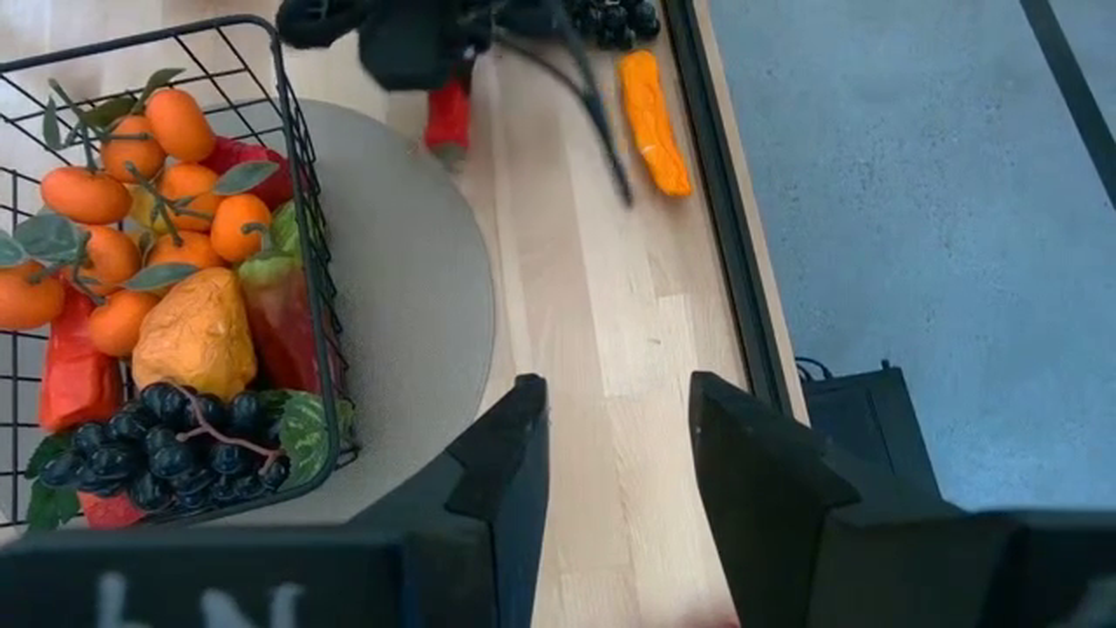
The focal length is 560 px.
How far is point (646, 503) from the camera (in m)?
0.378
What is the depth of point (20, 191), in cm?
44.3
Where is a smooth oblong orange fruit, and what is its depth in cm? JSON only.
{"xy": [88, 194], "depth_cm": 34.9}
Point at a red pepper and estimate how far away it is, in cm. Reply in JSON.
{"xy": [82, 386], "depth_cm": 33.6}
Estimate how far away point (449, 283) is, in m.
0.420
